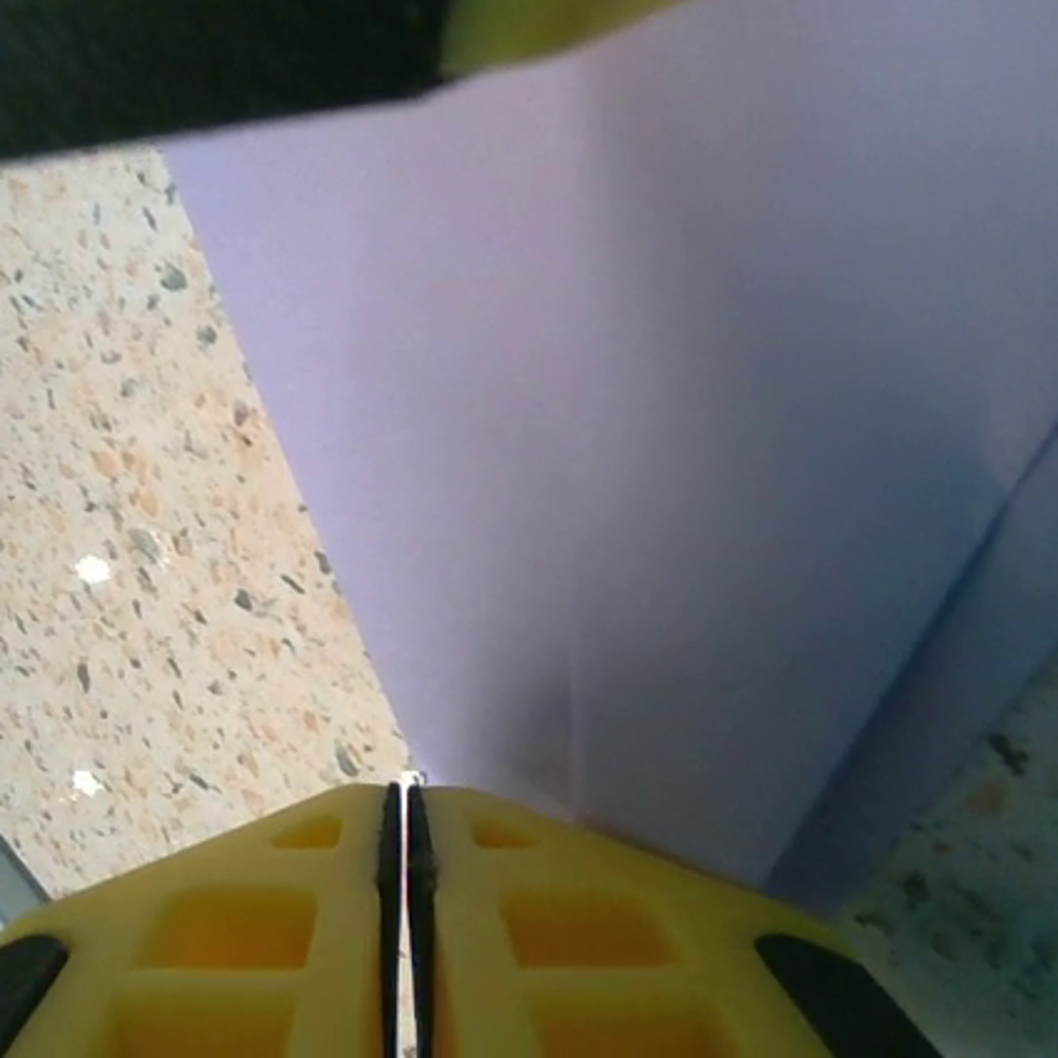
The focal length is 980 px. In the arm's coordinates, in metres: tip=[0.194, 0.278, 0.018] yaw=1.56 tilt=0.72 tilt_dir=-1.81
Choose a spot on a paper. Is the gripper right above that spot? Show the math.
Paper: pixel (712, 410)
Where the gripper would land: (478, 774)
Gap right in the image ≈ 0.026 m
Gap up in the image ≈ 0.045 m
Image right, in the arm's axes = (cos(yaw), sin(yaw)) = (cos(1.56), sin(1.56)) = (0.011, 1.000)
Image up, in the arm's axes = (-sin(yaw), cos(yaw)) = (-1.000, 0.011)
Move = gap right × image right + gap up × image up = 0.026 × (0.011, 1.000) + 0.045 × (-1.000, 0.011) = (-0.045, 0.026) m
Target = tip + move = (0.194, 0.278) + (-0.045, 0.026) = (0.149, 0.304) m
Distance to move = √((-0.045)² + 0.026²) = 0.052 m
Lined up (within 0.02 m)? 0.052 ≥ 0.02, so no
